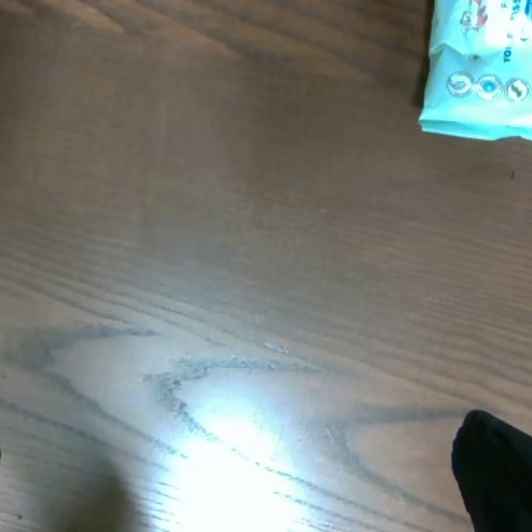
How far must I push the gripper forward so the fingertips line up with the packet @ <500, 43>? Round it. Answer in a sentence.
Measured along the approach axis, the fingertips are short of the packet @ <500, 43> by 21 centimetres.
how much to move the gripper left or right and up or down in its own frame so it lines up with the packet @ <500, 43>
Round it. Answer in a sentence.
The in-plane displacement from the gripper axis to the packet @ <500, 43> amounts to 15 centimetres to the right and 7 centimetres up.
